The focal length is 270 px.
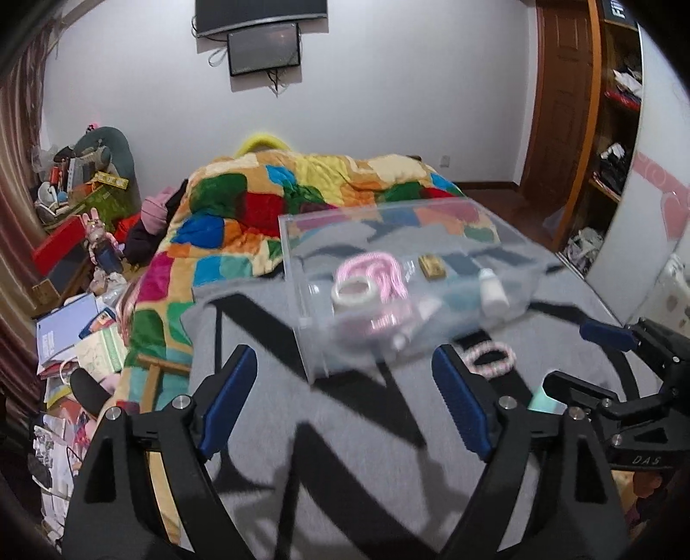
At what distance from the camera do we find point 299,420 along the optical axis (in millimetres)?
180

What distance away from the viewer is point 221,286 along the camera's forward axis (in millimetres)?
448

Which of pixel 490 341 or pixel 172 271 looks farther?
pixel 172 271

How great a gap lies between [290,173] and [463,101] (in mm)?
1611

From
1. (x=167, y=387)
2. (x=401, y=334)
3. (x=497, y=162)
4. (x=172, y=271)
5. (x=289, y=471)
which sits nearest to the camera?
(x=289, y=471)

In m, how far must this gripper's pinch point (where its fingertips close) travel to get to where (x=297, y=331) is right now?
0.045

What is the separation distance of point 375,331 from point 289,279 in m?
0.074

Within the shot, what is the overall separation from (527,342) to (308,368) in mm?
217

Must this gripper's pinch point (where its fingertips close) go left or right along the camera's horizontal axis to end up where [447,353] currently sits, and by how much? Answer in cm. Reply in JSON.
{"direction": "right", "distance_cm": 4.3}

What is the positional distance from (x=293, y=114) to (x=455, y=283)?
5.169ft

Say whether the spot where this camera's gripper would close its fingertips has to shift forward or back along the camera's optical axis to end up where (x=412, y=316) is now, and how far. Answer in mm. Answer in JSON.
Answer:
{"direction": "forward", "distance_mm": 61}

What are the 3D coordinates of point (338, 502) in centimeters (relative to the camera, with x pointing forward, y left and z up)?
(12.9, 0.4, -14.9)

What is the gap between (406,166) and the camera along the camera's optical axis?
809mm

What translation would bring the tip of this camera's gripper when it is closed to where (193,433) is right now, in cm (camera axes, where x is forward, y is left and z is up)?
(-7.1, 4.5, -1.1)

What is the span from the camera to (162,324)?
0.382 meters

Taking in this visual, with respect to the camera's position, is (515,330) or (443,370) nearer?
(443,370)

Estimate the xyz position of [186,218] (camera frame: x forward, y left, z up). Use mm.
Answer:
(588, 413, 156)

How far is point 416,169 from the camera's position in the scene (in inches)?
31.45

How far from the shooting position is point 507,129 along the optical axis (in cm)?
169.7

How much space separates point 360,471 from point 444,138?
81.21 inches

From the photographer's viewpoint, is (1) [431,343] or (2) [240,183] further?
(2) [240,183]

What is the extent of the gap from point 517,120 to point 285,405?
2.594 meters

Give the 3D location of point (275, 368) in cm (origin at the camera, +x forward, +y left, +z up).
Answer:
(21.7, 6.1, -7.9)

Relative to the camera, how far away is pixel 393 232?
12.67 inches

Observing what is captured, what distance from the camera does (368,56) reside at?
1.185 m

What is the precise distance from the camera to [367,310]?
172 mm

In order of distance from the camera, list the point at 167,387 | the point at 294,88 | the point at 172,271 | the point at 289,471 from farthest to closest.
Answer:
the point at 294,88
the point at 172,271
the point at 167,387
the point at 289,471
